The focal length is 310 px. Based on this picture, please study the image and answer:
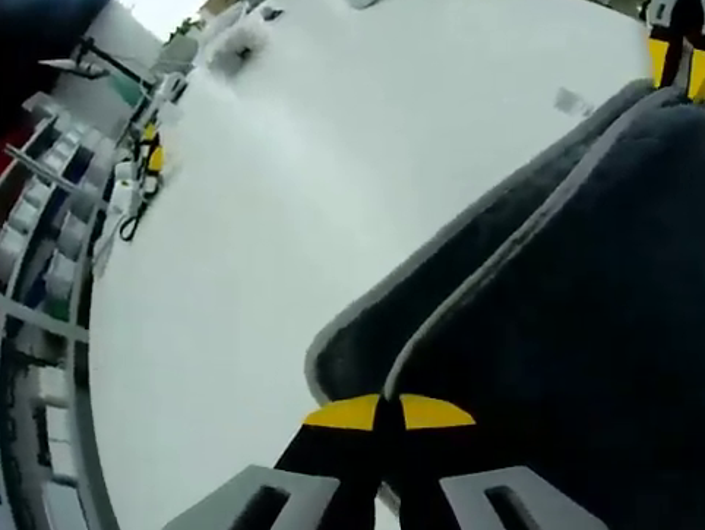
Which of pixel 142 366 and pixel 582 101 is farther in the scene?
pixel 142 366

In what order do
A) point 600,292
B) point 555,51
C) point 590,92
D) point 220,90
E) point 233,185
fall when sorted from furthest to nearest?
point 220,90 → point 233,185 → point 555,51 → point 590,92 → point 600,292

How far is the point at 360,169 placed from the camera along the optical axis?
24.0cm

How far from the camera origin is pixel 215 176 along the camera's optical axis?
0.392 meters

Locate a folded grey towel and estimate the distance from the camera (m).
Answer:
(641,347), 0.091 m

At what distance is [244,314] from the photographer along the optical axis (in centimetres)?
25.8

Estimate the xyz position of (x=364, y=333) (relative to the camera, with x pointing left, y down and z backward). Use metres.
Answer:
(-0.006, 0.035, -0.157)

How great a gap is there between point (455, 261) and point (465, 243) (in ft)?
0.035

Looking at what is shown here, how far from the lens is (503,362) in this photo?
0.125 meters

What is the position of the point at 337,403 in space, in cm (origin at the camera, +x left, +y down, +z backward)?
(0.6, 4.9, -10.2)

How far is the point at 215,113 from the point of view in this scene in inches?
20.36

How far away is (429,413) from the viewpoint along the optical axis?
8.8cm

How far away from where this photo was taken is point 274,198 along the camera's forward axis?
290 mm

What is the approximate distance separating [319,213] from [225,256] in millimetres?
124

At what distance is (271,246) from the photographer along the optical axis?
26.7cm

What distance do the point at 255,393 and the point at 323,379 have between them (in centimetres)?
10.0

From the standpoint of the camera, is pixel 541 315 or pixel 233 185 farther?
pixel 233 185

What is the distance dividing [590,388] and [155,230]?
1.989 feet
